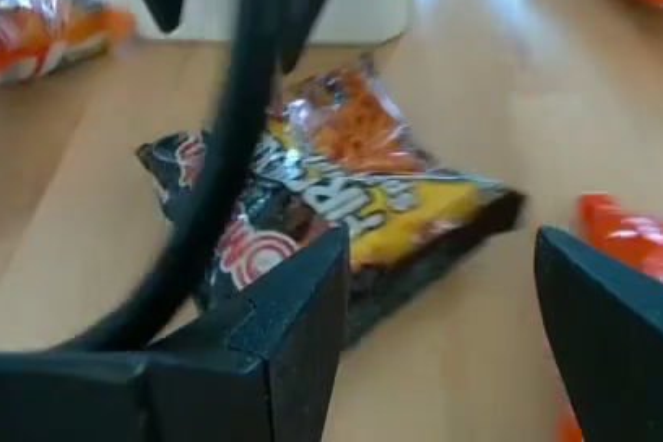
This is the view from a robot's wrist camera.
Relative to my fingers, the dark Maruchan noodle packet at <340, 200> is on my left.
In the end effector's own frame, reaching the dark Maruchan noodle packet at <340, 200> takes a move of 2.9 cm to the left, 2.5 cm down and 7.6 cm forward.
